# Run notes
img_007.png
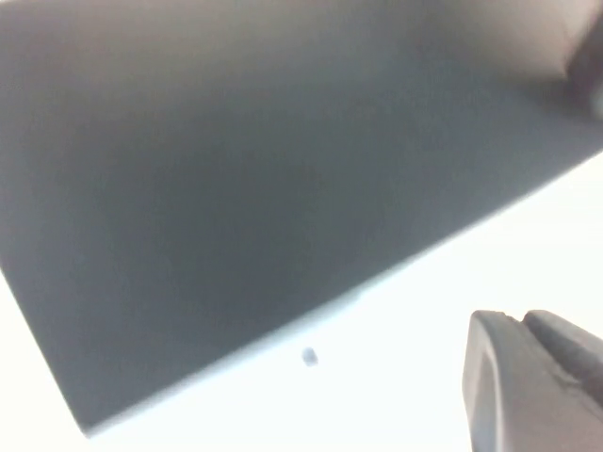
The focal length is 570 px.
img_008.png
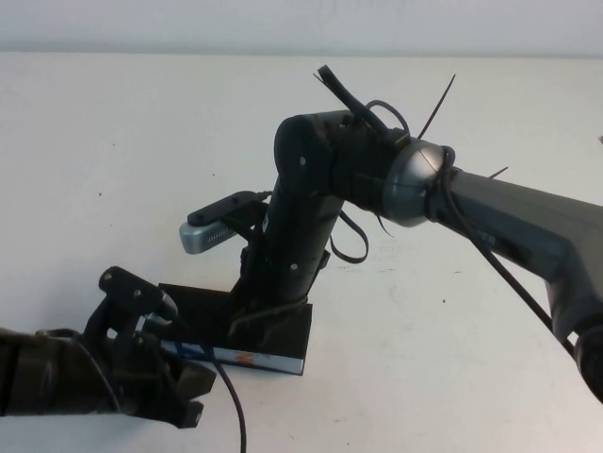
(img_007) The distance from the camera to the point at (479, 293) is 5.5 in.
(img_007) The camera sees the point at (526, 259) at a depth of 5.8 in.
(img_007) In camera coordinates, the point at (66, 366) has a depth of 3.0 in.
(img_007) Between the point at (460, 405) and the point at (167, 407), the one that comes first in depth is the point at (167, 407).
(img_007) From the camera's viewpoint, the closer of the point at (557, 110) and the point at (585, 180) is the point at (557, 110).
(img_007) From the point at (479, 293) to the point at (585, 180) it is 2.1 in.
